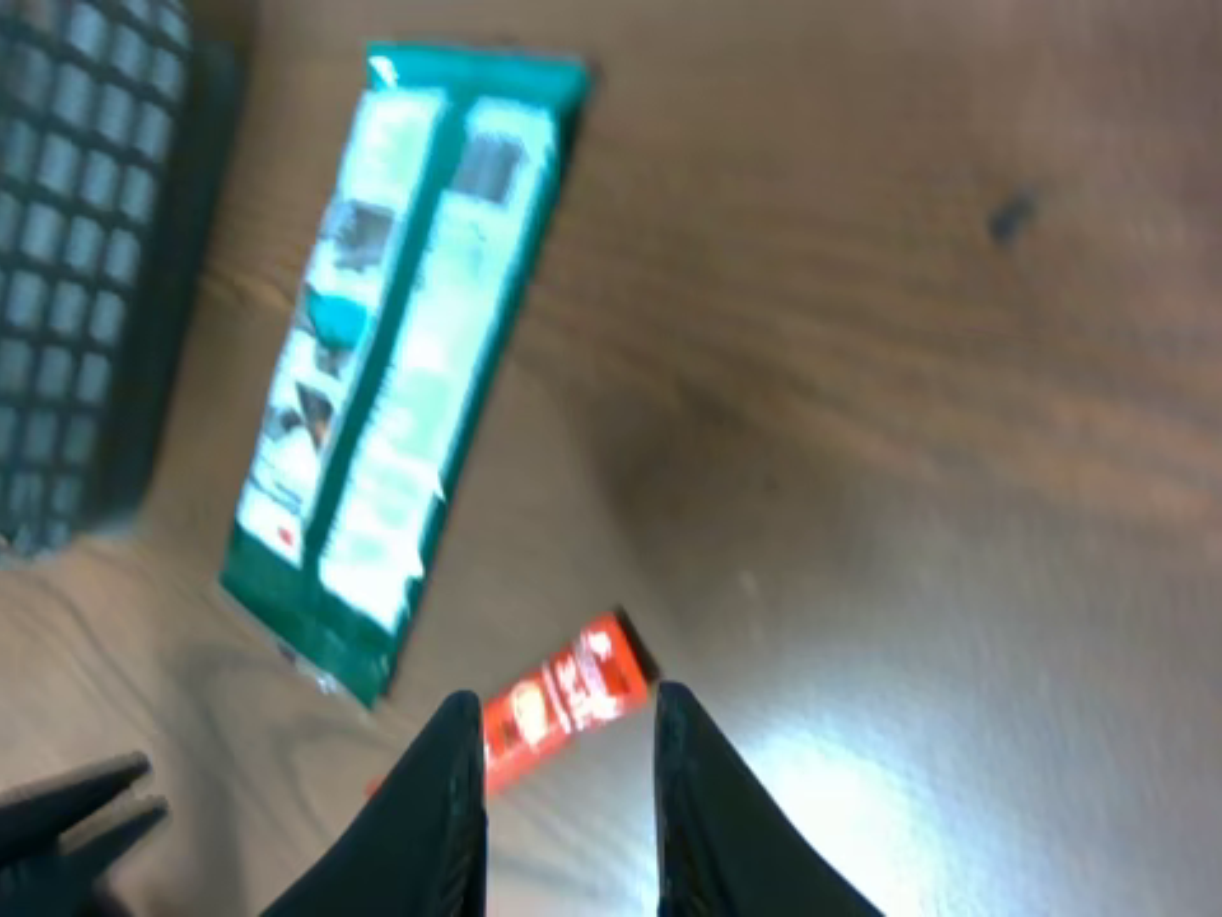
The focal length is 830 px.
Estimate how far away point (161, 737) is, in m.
0.489
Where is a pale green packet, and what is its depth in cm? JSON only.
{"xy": [467, 113], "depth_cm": 37.5}
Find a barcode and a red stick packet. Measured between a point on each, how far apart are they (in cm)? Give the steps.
Barcode: pixel (495, 154), depth ≈ 36.3 cm
Red stick packet: pixel (586, 689), depth ≈ 32.2 cm
Offset in the image plane ≈ 22.7 cm
Depth offset = 36.3 − 32.2 = 4.1 cm
Total distance = √(offset in the image plane² + depth offset²) = √(22.7² + 4.1²) = 23.1 cm
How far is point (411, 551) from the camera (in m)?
0.374
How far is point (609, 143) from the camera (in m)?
0.346
